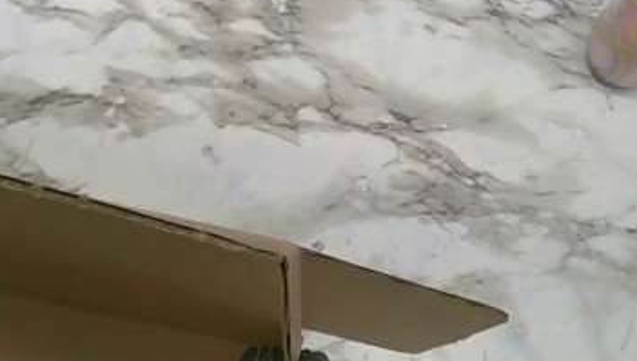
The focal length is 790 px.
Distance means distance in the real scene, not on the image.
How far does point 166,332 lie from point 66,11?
0.657 ft

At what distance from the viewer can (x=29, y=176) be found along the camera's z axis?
43.2 centimetres

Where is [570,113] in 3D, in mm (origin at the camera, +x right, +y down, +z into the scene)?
(148, -39, 469)

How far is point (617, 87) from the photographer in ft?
1.56

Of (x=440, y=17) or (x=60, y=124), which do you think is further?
(x=440, y=17)

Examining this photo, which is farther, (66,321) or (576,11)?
(576,11)

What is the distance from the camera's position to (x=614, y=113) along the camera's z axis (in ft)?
1.54

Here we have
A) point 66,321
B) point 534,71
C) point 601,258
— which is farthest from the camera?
point 534,71

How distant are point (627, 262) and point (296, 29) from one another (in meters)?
0.23

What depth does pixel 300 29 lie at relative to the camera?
0.47 meters

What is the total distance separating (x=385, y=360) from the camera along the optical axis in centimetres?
41.0

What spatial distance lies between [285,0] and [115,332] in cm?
21.9

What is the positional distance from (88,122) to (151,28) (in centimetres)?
6.8

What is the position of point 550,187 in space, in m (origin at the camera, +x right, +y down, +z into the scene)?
(0.133, 0.005, 0.451)

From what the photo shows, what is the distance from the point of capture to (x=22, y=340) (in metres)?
0.39

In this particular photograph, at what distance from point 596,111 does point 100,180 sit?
28.8cm

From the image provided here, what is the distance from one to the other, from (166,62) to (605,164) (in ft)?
0.85

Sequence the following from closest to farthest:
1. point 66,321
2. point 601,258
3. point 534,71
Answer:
point 66,321 < point 601,258 < point 534,71

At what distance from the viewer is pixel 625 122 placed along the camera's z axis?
1.540 ft

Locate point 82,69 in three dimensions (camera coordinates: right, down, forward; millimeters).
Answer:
(-133, -62, 455)

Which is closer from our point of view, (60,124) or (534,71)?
(60,124)

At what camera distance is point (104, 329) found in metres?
0.39

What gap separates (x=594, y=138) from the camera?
1.523 ft
